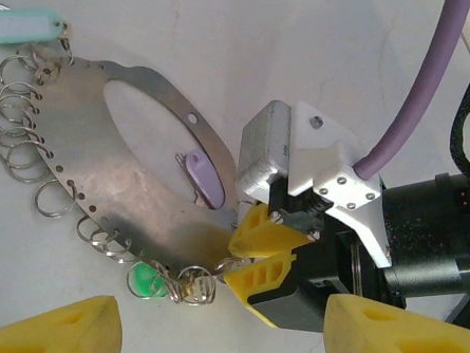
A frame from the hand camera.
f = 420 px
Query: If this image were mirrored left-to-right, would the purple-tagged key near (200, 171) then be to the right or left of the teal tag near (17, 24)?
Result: left
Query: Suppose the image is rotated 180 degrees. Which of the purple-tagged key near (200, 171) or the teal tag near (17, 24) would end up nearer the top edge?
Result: the purple-tagged key
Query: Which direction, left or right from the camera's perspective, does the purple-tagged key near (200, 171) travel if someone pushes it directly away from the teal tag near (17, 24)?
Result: right
